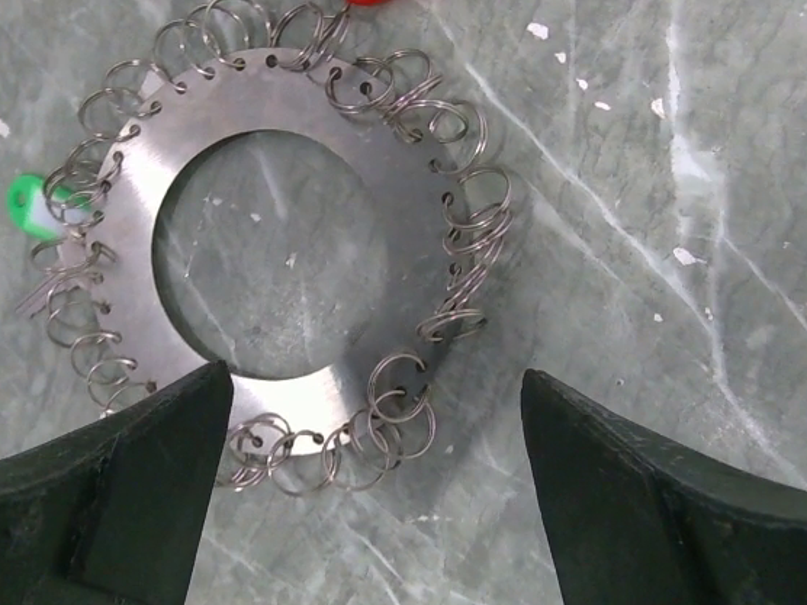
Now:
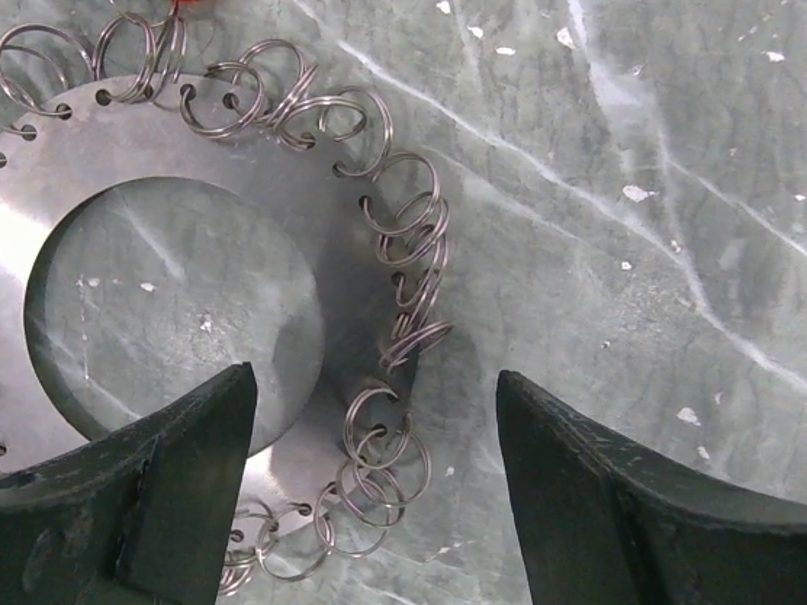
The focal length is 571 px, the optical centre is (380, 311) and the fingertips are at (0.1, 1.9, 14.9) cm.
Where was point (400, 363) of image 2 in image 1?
[435, 340]
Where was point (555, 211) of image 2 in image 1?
[607, 251]
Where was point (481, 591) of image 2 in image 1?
[443, 567]
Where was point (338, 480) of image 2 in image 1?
[352, 423]
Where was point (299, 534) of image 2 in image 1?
[307, 459]
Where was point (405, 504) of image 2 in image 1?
[403, 457]
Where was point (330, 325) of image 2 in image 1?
[387, 291]
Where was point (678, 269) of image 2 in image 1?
[705, 335]
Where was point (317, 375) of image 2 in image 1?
[364, 329]
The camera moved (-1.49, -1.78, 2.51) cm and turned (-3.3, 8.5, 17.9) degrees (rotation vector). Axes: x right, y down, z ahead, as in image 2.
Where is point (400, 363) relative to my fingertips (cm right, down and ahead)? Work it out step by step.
In image 1: (435, 340)
Lens distortion: small
Without the rotation = (435, 340) rotated by (3.3, -8.5, -17.9) degrees = (353, 302)
Parallax in y = 302 - 363 = -61 px
Pixels from centre = 302 - 311 = -9 px
Depth = (focal length * move down - pixels from centre * move ahead) / parallax = (571 * (-1.78) - (-9) * 2.51) / (-61) = (-1016.38 - (-22.59)) / (-61) = -993.79 / (-61) = 16.3 cm
Right of the camera = (x - centre x) * depth / focal length = (400 - 380) * 16.3 / 571 = 0.6 cm
Down from the camera = (y - centre y) * depth / focal length = (363 - 311) * 16.3 / 571 = 1.5 cm
From the fingertips = (right, down, depth) - fingertips = (0.6, 1.5, 16.3) - (0.1, 1.9, 14.9) = (0.5, -0.4, 1.4) cm
If I closed now, would that point be between the fingertips? maybe
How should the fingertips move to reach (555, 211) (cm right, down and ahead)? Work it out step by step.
In image 1: (607, 251)
Lens distortion: small
Without the rotation = (607, 251) rotated by (3.3, -8.5, -17.9) degrees = (484, 169)
Parallax in x = 484 - 555 = -71 px
Pixels from centre = 484 - 380 = 104 px
Depth = (focal length * move right - pixels from centre * move ahead) / parallax = (571 * (-1.49) - 104 * 2.51) / (-71) = (-850.79 - 261.04) / (-71) = -1111.83 / (-71) = 15.7 cm
Right of the camera = (x - centre x) * depth / focal length = (555 - 380) * 15.7 / 571 = 4.8 cm
Down from the camera = (y - centre y) * depth / focal length = (211 - 311) * 15.7 / 571 = -2.7 cm
From the fingertips = (right, down, depth) - fingertips = (4.8, -2.7, 15.7) - (0.1, 1.9, 14.9) = (4.7, -4.6, 0.8) cm
If I closed now, would that point be between the fingertips? no
